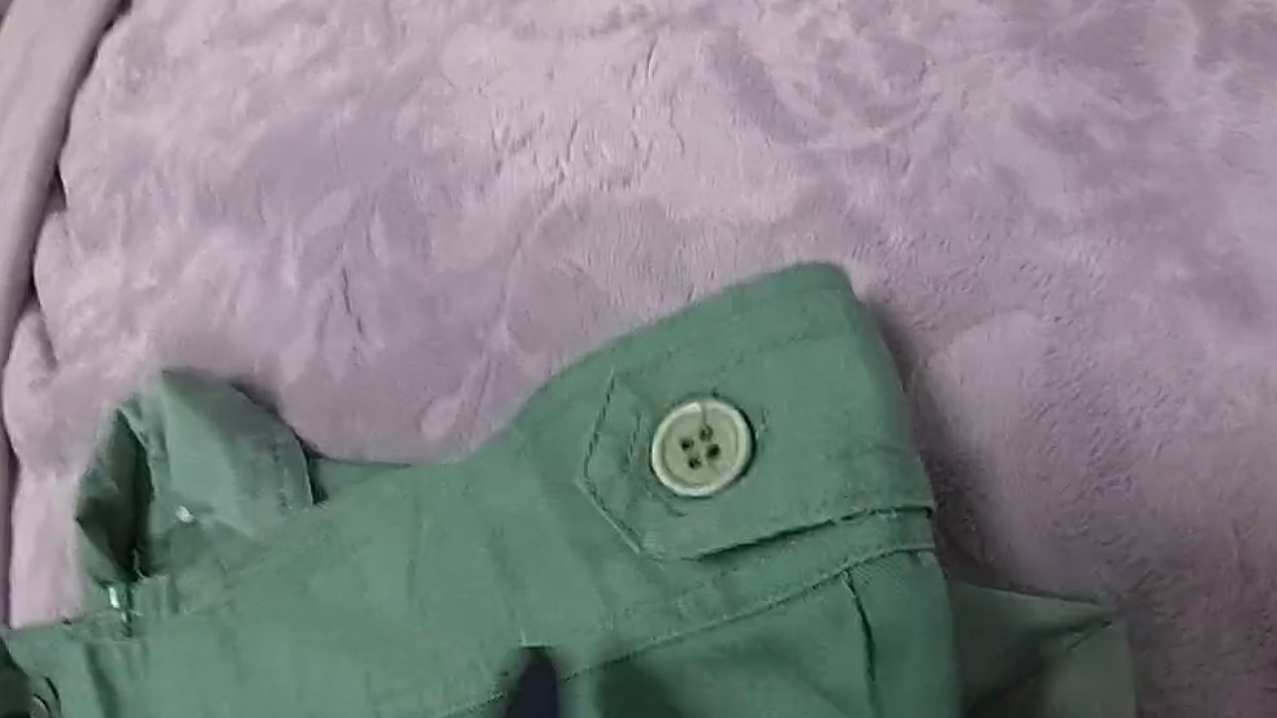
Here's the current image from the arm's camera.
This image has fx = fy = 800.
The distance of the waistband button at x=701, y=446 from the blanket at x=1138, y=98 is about 11.5cm.
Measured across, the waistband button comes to 1.7cm.
